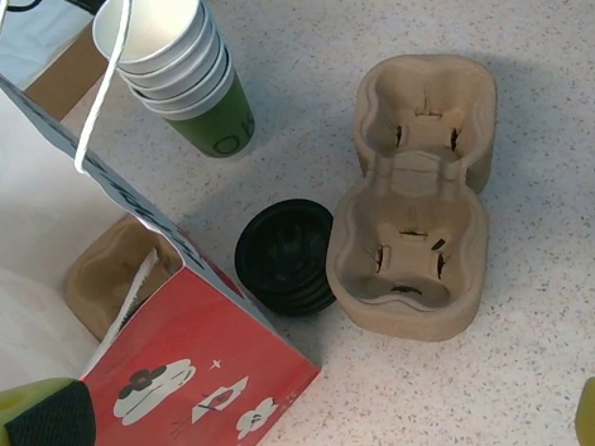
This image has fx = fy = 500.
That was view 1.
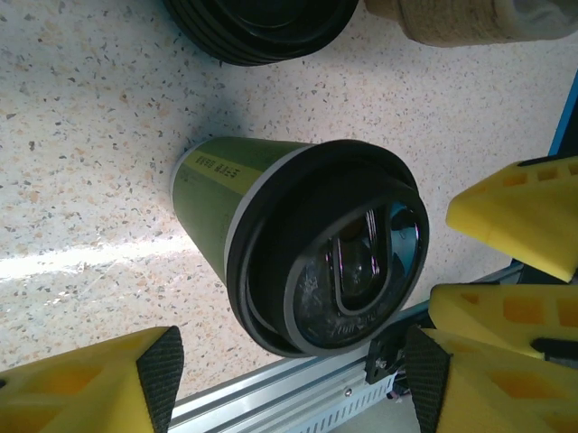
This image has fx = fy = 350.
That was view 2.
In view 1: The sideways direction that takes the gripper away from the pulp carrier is right.
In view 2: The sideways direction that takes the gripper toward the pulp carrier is right.
